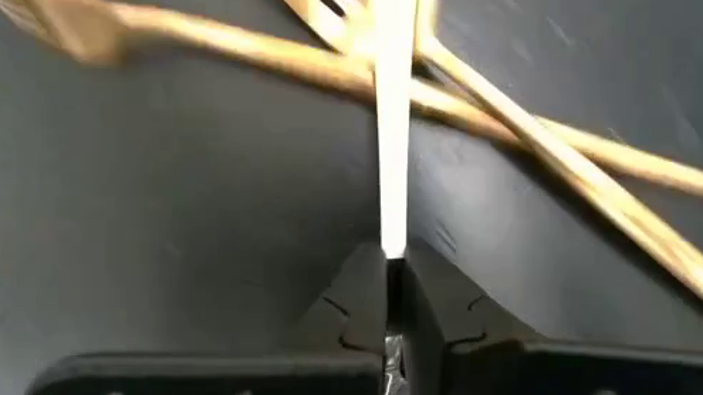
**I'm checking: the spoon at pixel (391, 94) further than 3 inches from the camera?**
yes

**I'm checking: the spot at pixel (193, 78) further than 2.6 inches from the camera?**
yes

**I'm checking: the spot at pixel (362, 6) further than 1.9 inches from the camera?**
yes

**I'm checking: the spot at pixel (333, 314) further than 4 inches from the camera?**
no

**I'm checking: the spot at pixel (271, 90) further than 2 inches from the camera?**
yes

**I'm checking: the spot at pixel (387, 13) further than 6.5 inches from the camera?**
no

